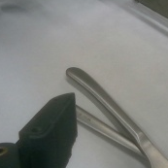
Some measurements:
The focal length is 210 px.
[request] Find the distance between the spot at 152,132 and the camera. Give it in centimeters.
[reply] Roughly 17.3 cm.
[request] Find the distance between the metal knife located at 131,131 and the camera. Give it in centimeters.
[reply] Roughly 17.0 cm.
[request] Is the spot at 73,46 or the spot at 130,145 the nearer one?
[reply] The spot at 130,145.
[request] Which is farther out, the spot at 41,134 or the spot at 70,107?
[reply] The spot at 70,107.
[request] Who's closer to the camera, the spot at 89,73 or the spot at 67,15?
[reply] The spot at 89,73.
